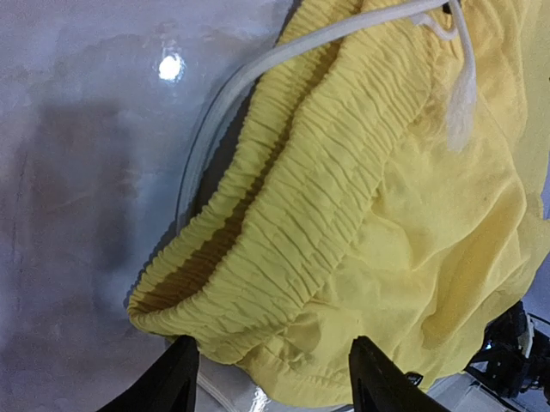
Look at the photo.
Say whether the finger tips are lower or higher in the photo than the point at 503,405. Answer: Higher.
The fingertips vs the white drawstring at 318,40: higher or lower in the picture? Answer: Lower.
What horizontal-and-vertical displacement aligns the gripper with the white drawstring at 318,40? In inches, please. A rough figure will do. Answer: Right: 1 in and up: 4 in.
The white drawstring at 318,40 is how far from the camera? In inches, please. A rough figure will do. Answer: 3 in.
